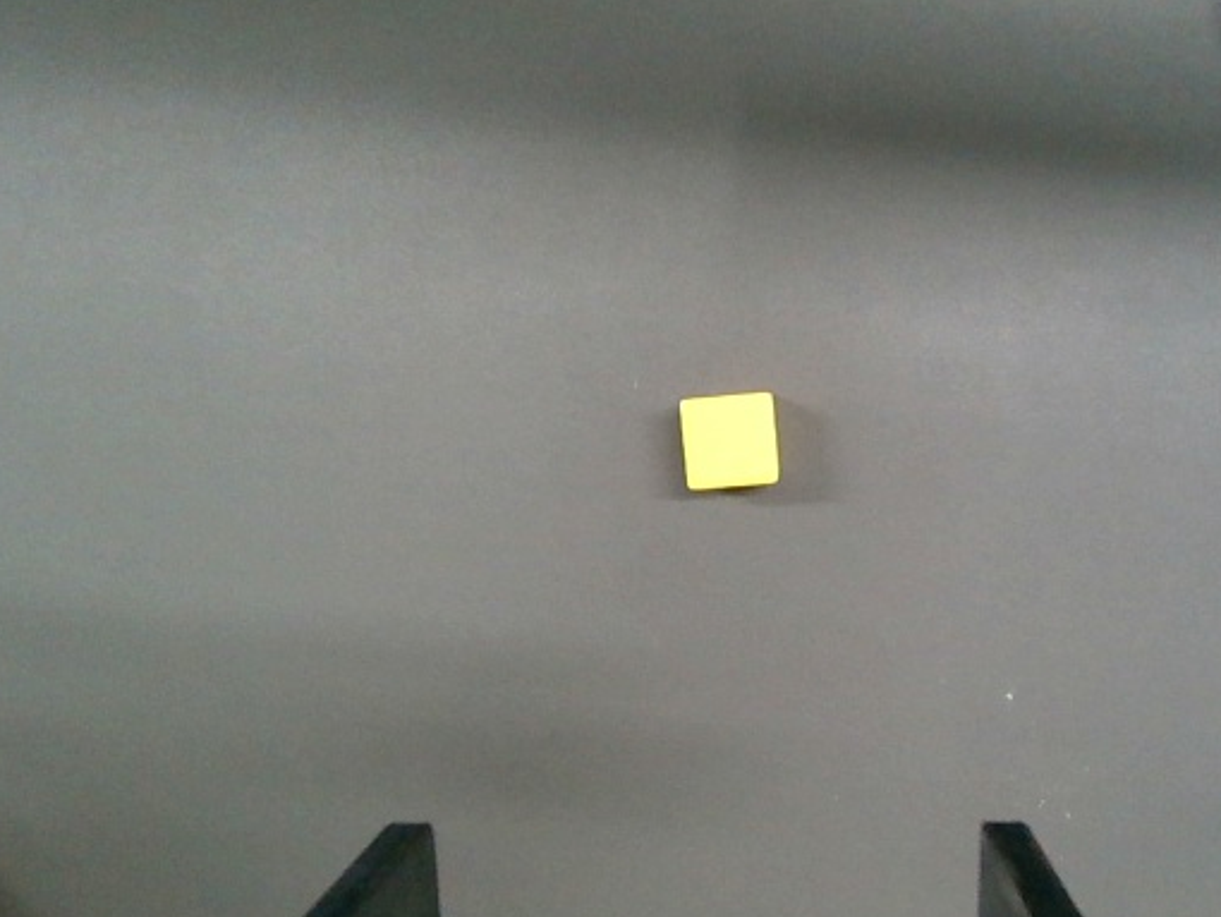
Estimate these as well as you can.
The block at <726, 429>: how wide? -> Approximately 0.052 metres.
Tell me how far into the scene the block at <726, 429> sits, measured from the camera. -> Close to 0.505 metres.
